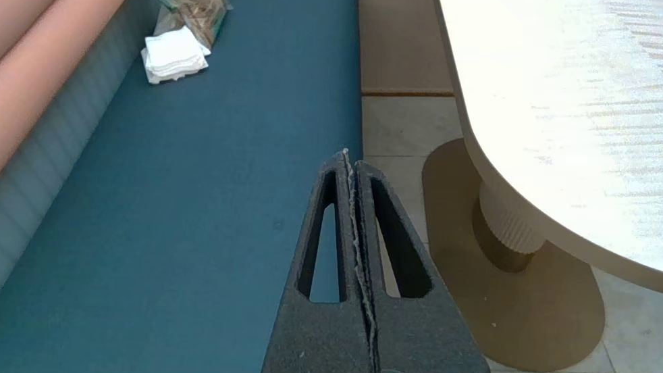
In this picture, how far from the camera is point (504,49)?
47.6 centimetres.

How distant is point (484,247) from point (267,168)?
71.7 centimetres.

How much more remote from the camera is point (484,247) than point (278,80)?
23.2 centimetres.

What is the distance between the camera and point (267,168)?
82.4 centimetres.

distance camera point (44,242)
72.9 centimetres.

